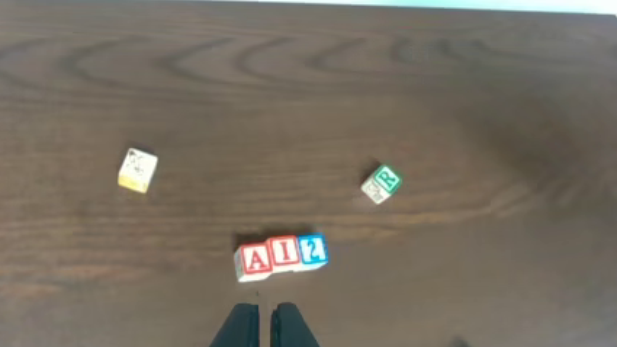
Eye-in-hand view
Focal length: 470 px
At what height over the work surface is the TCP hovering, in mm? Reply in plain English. I'd estimate 374 millimetres.
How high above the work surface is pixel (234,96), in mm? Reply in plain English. Its height is 0 millimetres.
